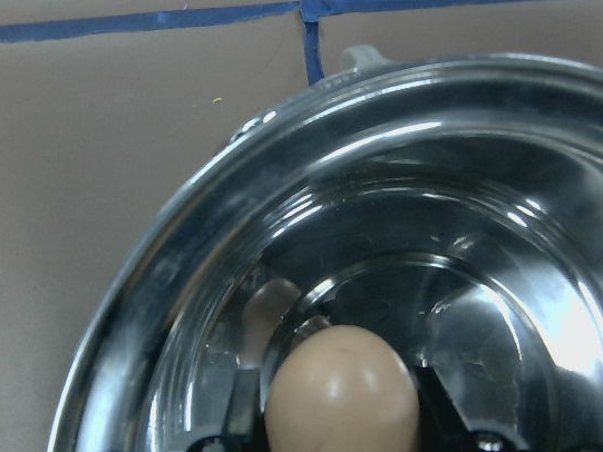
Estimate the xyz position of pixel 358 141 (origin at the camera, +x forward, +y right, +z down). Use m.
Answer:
(0.151, 0.017, -0.025)

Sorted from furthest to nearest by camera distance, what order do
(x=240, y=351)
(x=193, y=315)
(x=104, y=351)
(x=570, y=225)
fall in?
(x=570, y=225)
(x=240, y=351)
(x=193, y=315)
(x=104, y=351)

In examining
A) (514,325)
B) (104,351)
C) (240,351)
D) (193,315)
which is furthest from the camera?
(514,325)

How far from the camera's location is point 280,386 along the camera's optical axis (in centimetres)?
13.6

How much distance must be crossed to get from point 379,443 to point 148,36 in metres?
0.228

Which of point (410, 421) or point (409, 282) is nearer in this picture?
point (410, 421)

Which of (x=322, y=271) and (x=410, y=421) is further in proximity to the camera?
(x=322, y=271)

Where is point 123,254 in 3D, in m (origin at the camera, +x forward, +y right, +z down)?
(0.257, -0.089, 0.014)

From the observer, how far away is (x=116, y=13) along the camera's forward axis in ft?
0.867

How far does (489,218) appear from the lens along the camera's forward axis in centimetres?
24.6

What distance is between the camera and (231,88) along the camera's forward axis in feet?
0.880

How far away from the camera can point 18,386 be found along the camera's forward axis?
0.247m

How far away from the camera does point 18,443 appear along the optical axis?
245mm

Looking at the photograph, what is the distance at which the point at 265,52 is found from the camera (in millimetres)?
271

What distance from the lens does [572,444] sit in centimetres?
23.4

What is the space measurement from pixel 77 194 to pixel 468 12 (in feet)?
0.756

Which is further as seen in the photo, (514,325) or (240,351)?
(514,325)

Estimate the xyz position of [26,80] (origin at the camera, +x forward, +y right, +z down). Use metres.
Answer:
(0.257, -0.139, -0.073)

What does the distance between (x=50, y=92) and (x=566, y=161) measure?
0.235 meters

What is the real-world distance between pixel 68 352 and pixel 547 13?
313 millimetres

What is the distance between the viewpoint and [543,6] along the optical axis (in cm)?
29.1

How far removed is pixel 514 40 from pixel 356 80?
0.189 m

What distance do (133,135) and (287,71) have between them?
3.40 inches
